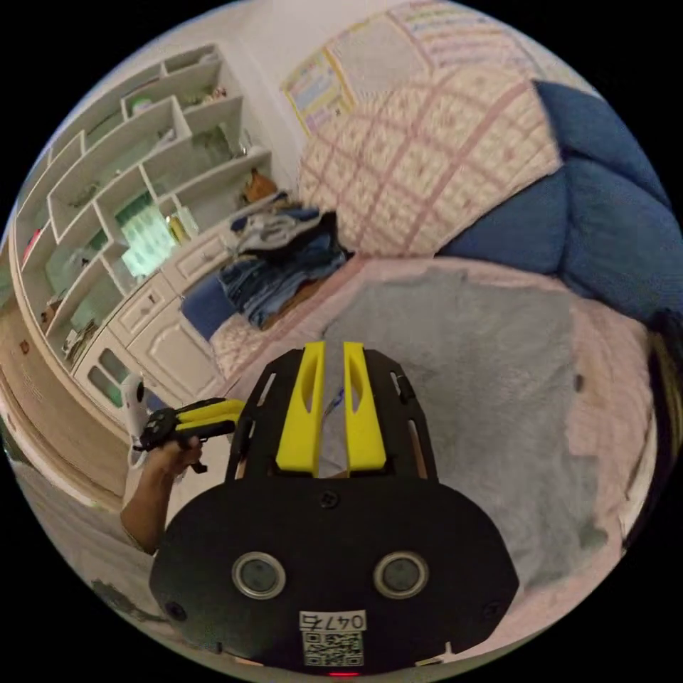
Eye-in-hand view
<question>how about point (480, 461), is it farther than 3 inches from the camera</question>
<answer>yep</answer>
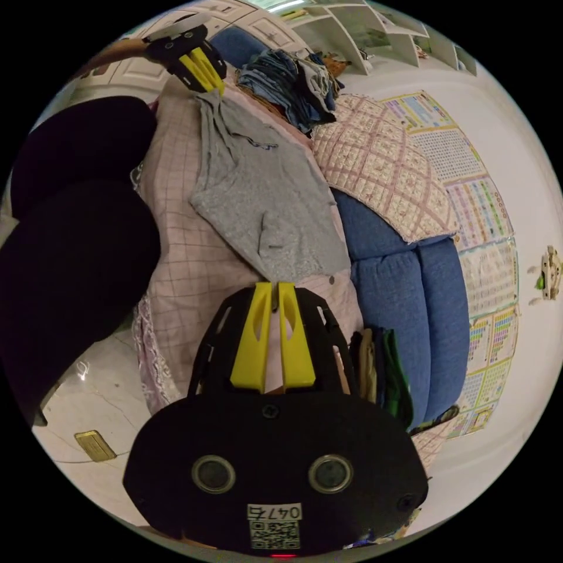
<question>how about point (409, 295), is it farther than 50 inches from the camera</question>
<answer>nope</answer>
